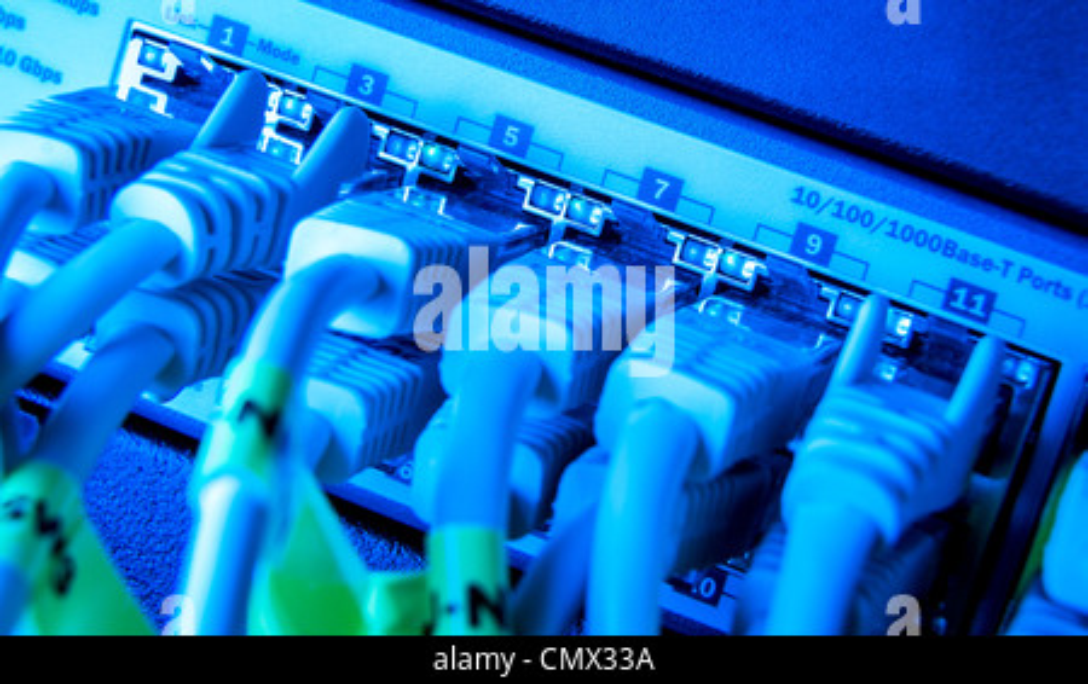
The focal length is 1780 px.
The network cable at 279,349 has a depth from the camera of 15.6 centimeters.
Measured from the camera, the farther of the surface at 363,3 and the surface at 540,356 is the surface at 363,3.
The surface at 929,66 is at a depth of 18.2 centimeters.
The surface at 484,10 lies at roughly 19.7 centimeters from the camera.
